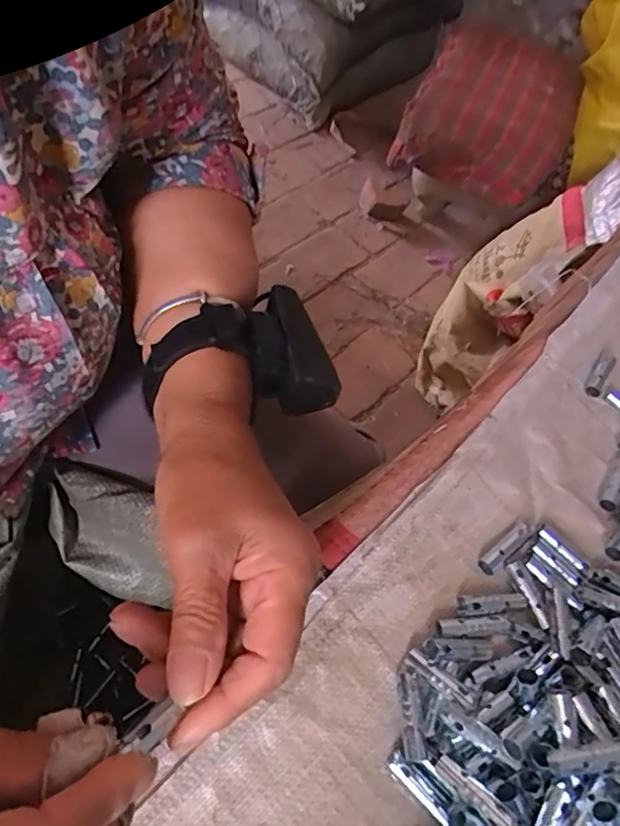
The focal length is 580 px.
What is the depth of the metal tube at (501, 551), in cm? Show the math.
Edges: (482, 570), (528, 525)
Actual size: about 3.8 cm
Apparent size = sqrt((528 - 482)^2 + (570 - 525)^2) = 64 px
Distance = focal length * actual size / apparent size = 580 * 3.8 / 64 = 34.4 cm
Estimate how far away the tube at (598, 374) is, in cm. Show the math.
Edges: (609, 351), (590, 396)
Actual size: about 3.7 cm
Apparent size = sqrt((609 - 590)^2 + (396 - 351)^2) = 49 px
Distance = focal length * actual size / apparent size = 580 * 3.7 / 49 = 43.8 cm
